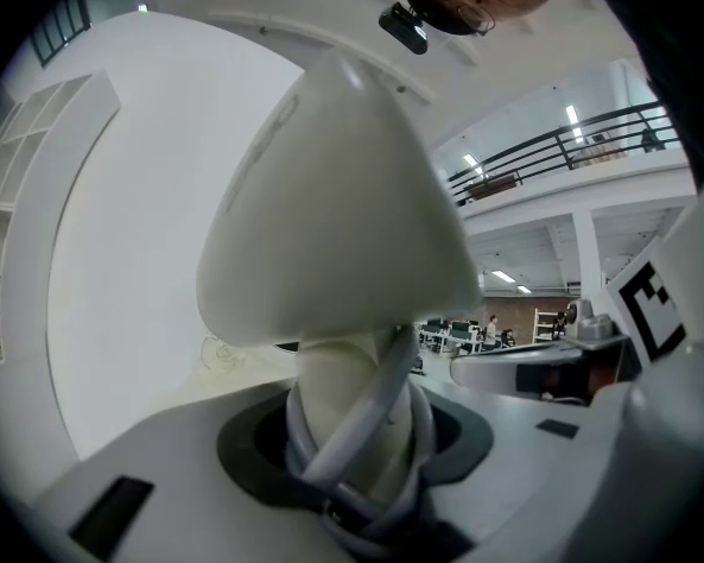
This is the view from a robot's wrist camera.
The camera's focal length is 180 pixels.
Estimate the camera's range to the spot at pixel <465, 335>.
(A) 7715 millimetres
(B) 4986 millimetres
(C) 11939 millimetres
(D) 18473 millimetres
B
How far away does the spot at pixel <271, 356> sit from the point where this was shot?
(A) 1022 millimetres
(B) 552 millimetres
B
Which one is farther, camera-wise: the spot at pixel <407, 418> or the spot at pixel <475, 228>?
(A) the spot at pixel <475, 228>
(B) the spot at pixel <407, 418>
A
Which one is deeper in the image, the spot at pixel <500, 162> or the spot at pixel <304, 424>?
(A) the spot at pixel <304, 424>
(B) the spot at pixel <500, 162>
B
